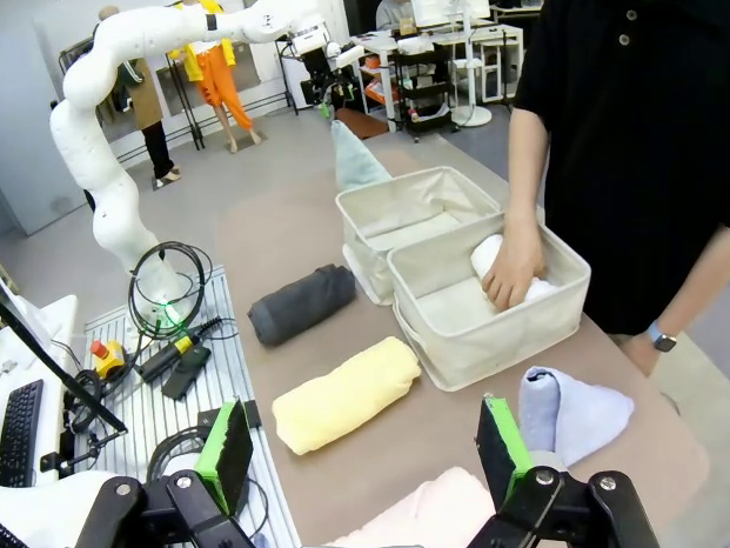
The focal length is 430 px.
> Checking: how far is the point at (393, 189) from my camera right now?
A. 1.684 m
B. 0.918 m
B.
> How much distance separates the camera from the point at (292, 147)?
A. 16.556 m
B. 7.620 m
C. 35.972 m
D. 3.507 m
D.
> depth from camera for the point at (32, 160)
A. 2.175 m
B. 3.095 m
B.
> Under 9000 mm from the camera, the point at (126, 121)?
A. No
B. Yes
B.
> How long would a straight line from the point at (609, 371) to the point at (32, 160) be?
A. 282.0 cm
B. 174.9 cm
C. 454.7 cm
C.
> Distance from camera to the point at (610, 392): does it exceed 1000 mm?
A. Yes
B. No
B.
